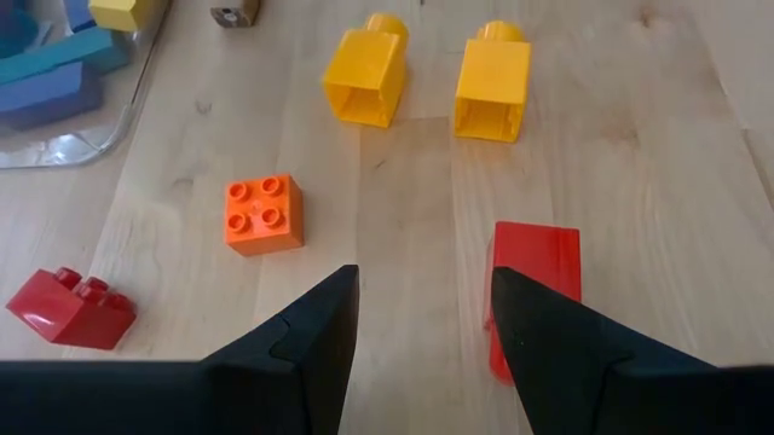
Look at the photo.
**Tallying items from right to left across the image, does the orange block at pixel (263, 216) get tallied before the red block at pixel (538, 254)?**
No

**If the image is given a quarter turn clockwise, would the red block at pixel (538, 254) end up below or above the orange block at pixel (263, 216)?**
Below

